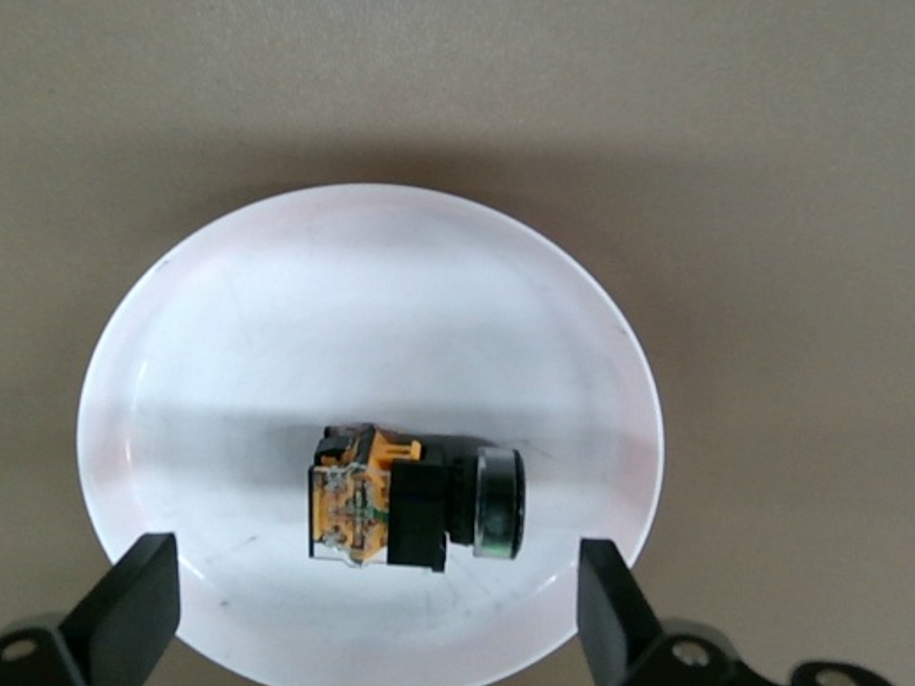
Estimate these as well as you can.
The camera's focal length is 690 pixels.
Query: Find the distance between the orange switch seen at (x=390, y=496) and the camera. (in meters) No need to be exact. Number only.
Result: 0.21
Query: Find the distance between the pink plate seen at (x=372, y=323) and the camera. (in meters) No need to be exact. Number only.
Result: 0.22
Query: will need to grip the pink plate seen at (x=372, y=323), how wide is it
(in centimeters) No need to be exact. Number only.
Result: 18
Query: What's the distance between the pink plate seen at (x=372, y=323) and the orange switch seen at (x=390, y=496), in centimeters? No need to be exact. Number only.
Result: 5
